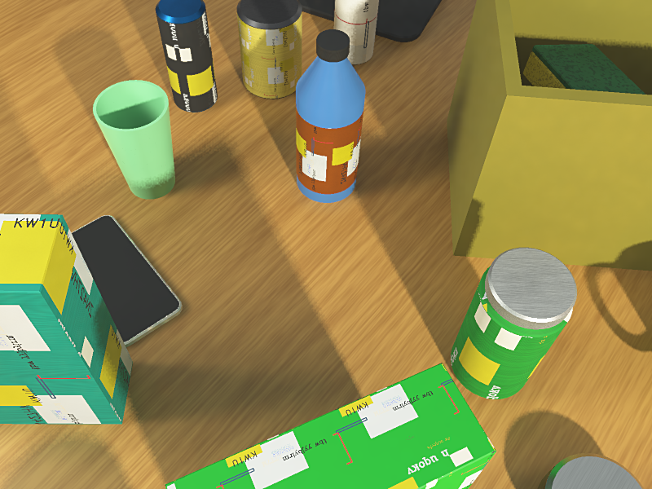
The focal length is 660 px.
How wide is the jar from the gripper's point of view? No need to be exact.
3 inches.
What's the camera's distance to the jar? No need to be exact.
19 inches.
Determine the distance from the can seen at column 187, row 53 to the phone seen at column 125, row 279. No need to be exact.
10 inches.
